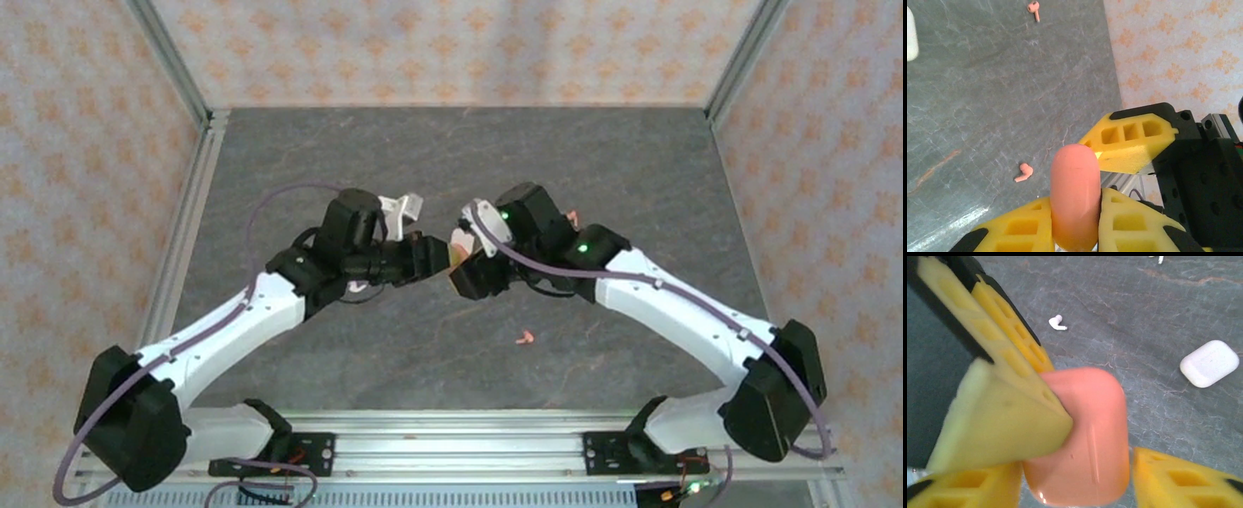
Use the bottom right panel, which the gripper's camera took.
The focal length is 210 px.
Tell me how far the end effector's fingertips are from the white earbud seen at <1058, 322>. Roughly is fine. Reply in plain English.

27 cm.

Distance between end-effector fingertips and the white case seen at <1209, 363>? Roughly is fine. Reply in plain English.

About 22 cm from the white case seen at <1209, 363>.

